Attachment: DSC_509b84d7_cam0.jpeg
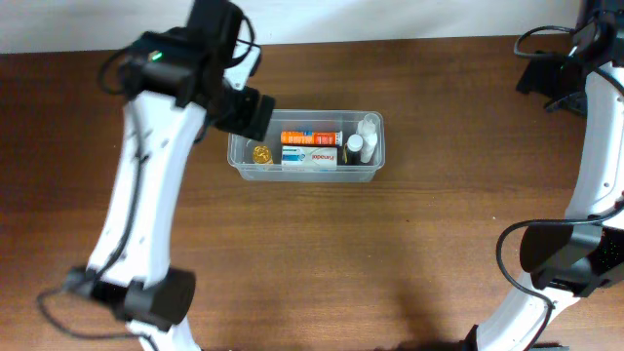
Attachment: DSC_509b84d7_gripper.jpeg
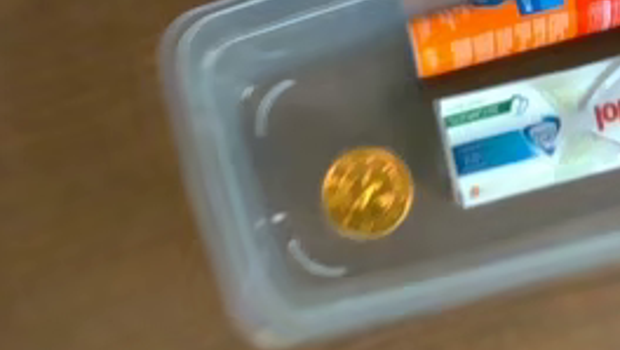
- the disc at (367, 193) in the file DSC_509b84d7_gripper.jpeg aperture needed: 4.1 cm
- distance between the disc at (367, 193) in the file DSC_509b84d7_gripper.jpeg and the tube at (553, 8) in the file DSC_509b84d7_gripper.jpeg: 12.1 cm
